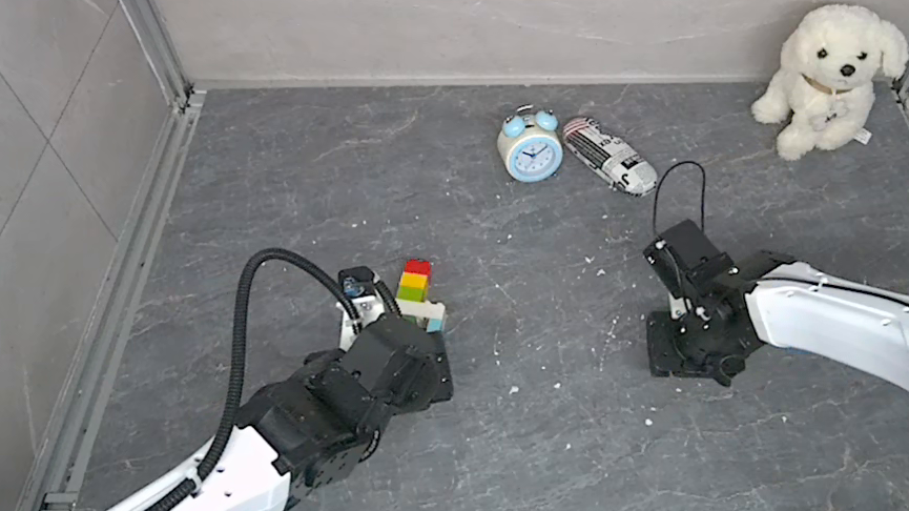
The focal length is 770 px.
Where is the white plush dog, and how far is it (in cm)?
(820, 89), 105.9 cm
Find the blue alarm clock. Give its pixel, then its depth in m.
(531, 145), 1.061 m
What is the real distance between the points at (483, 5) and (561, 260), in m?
0.401
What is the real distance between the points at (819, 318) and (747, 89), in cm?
68.8
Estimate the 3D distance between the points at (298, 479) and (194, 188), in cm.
66.1
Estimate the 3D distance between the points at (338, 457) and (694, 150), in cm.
73.7
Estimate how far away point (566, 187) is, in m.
1.107
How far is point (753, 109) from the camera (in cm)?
118.2
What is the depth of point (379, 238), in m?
1.051
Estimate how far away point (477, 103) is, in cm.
121.6
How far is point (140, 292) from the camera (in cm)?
100.9
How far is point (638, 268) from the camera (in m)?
1.019
